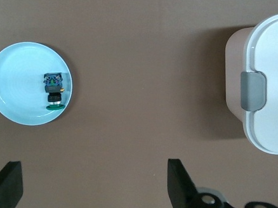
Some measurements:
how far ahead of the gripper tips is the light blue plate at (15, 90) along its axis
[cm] The light blue plate at (15, 90) is 38.6 cm ahead.
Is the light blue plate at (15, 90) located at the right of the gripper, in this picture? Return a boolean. False
